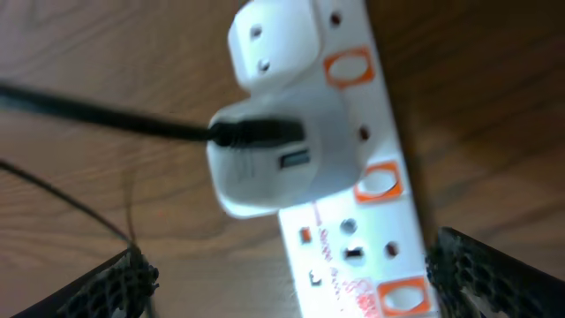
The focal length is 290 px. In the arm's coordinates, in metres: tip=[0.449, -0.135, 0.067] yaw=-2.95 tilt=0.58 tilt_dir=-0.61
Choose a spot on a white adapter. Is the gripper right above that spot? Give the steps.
White adapter: at (269, 179)
Where the gripper would land: (322, 226)
Offset right in the picture ≈ -0.012 m
Offset up in the picture ≈ 0.026 m
Picture right, in the arm's axes = (cos(yaw), sin(yaw)) = (cos(-2.95), sin(-2.95)) = (-0.982, -0.190)
Picture up, in the arm's axes = (-sin(yaw), cos(yaw)) = (0.190, -0.982)
Move = offset right * picture right + offset up * picture up = -0.012 * (-0.982, -0.190) + 0.026 * (0.190, -0.982) = (0.017, -0.023) m
Goal = tip + move = (0.449, -0.135) + (0.017, -0.023) = (0.466, -0.158) m
Length of the move = sqrt(0.017^2 + (-0.023)^2) = 0.029 m
Lined up (within 0.02 m)? 0.029 >= 0.02, so no
